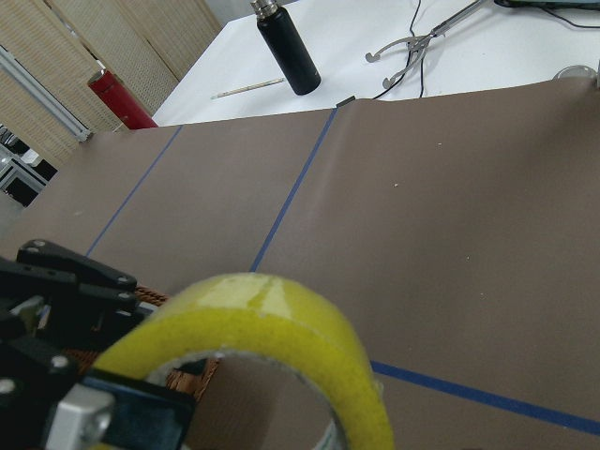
**Could you check which is nearer to the camera, the surface at x=372, y=26 or the surface at x=271, y=172?
[1] the surface at x=271, y=172
[2] the surface at x=372, y=26**
1

**Could you check which is nearer to the camera, the surface at x=365, y=193 or the surface at x=525, y=24?
[1] the surface at x=525, y=24
[2] the surface at x=365, y=193**
2

**Could you check which is nearer to the camera, the surface at x=580, y=87 or the surface at x=234, y=196?
[1] the surface at x=580, y=87
[2] the surface at x=234, y=196**
1

